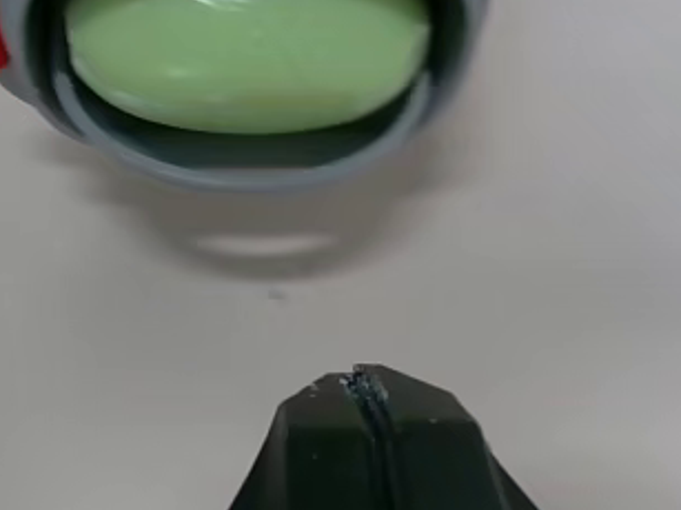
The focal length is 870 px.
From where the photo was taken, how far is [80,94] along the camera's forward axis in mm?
113

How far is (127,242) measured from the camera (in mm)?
136

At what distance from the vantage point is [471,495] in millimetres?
67

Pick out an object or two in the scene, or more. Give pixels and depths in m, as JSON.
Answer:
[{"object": "green soap bar", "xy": [245, 49], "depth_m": 0.105}]

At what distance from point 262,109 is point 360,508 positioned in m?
0.06

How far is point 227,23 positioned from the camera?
0.10 metres

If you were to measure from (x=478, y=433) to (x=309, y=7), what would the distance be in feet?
0.19

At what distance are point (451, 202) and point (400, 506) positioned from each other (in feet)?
0.27

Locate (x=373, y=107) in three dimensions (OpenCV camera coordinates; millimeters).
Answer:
(4, -18, 112)

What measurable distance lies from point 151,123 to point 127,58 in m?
0.01

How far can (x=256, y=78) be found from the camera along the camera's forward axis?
10.6 centimetres

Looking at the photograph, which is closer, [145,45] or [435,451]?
[435,451]

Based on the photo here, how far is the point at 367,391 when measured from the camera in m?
0.08

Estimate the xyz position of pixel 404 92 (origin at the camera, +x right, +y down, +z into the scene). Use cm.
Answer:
(0.8, -2.1, 11.8)

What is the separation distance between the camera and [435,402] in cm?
8.1

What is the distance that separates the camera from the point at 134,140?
0.371 feet
